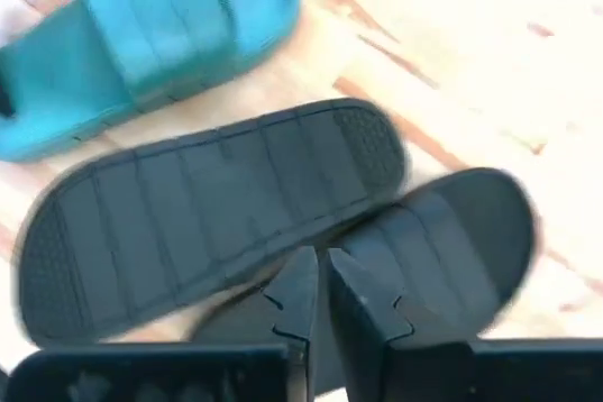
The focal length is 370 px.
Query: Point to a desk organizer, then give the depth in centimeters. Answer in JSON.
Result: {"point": null, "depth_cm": null}
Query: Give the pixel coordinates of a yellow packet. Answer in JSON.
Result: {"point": null}
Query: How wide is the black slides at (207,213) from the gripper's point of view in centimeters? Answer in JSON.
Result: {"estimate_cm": 9.3}
